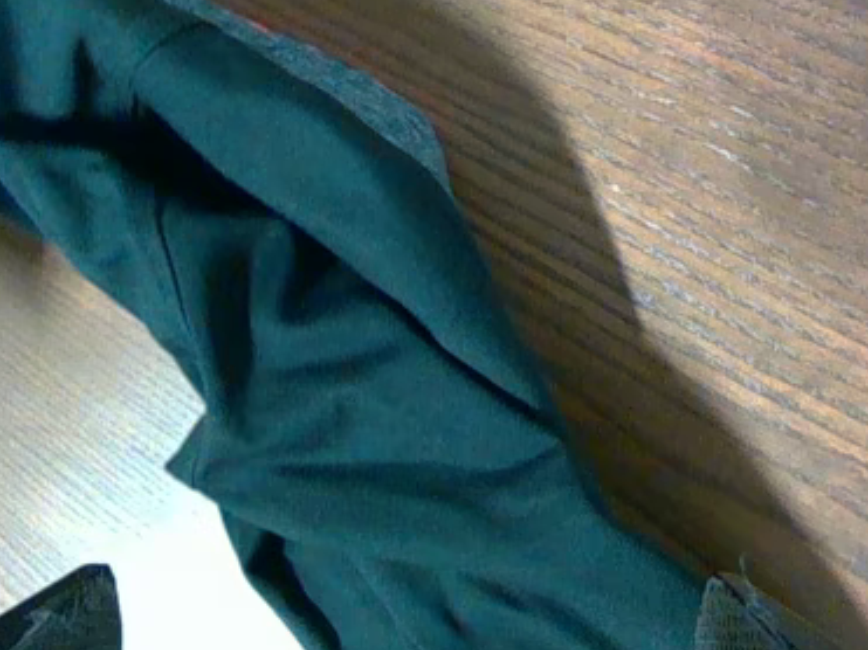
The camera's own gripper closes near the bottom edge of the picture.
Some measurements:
Prompt: What distance is the black cloth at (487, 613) from the robot's fingertips (meters)? Use a full sentence.
Response: Measured from the fingertips, the black cloth is 0.154 m away.

